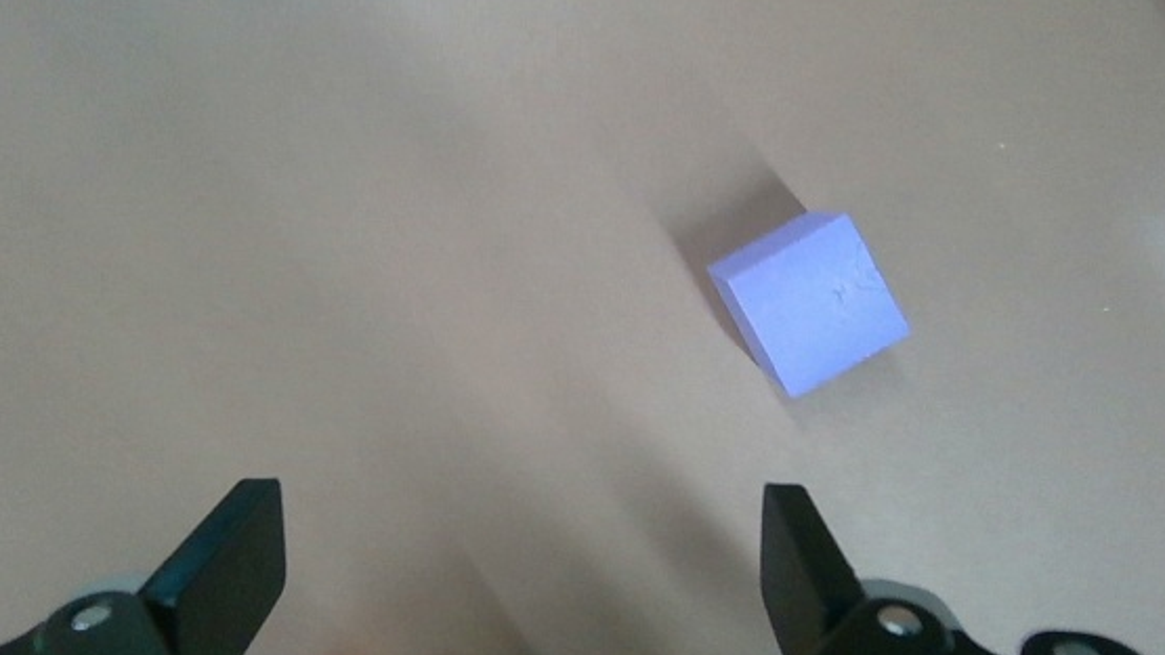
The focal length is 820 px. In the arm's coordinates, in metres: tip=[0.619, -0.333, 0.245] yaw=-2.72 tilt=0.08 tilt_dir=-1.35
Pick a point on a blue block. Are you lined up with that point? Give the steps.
Blue block: at (811, 305)
Where the gripper would land: (546, 339)
Gap right in the image ≈ 0.117 m
Gap up in the image ≈ 0.023 m
Image right, in the arm's axes = (cos(yaw), sin(yaw)) = (cos(-2.72), sin(-2.72)) = (-0.912, -0.409)
Image up, in the arm's axes = (-sin(yaw), cos(yaw)) = (0.409, -0.912)
Move = gap right * image right + gap up * image up = 0.117 * (-0.912, -0.409) + 0.023 * (0.409, -0.912) = (-0.097, -0.069) m
Goal = tip + move = (0.619, -0.333) + (-0.097, -0.069) = (0.522, -0.402) m
Length of the move = sqrt((-0.097)^2 + (-0.069)^2) = 0.119 m
Lined up (within 0.02 m)? 0.119 >= 0.02, so no
